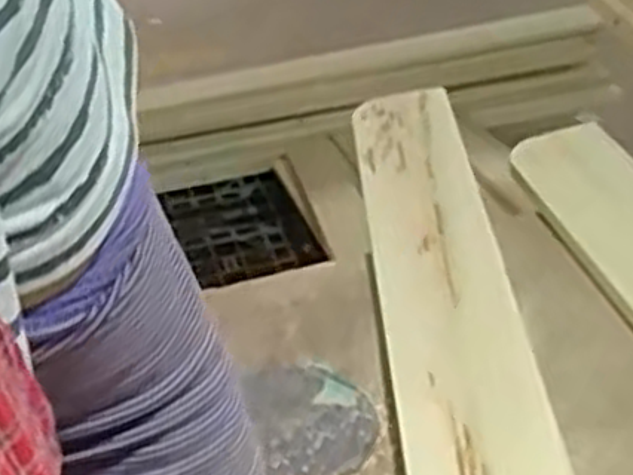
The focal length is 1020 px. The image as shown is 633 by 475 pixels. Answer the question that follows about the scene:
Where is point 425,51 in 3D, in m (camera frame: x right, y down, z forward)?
(0.243, -0.412, 2.271)

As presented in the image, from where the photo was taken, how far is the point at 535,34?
231.6 cm

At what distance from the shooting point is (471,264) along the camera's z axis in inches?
30.13

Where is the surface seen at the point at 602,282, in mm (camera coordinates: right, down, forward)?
(219, 34, 765)

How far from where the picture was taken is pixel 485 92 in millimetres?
2361

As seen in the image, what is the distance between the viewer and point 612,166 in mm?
883

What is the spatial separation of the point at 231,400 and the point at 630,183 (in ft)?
1.944

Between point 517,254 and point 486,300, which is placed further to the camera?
point 517,254

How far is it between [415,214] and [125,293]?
55.2 centimetres

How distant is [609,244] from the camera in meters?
0.798

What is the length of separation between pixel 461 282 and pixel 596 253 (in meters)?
0.124

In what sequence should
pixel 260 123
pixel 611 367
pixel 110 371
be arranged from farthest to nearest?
pixel 260 123 > pixel 611 367 > pixel 110 371

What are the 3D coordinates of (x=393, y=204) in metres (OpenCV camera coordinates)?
(0.065, -0.028, 0.858)

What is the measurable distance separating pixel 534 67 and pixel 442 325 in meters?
1.737

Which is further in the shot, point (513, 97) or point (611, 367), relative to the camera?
point (513, 97)

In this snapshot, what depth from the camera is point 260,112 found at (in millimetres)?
2116

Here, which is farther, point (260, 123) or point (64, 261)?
point (260, 123)

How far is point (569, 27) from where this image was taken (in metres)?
2.264

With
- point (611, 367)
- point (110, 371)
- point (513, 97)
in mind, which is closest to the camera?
point (110, 371)

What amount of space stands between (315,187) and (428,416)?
4.569 feet

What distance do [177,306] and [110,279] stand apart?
0.040 meters

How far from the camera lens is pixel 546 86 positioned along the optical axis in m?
2.304

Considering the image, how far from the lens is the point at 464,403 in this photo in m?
0.646
